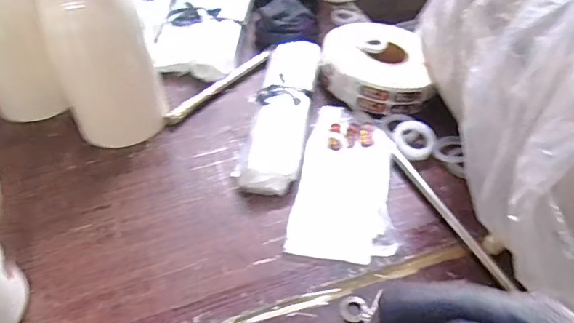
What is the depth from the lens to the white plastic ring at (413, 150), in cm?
68.5
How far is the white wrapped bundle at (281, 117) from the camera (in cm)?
72.9
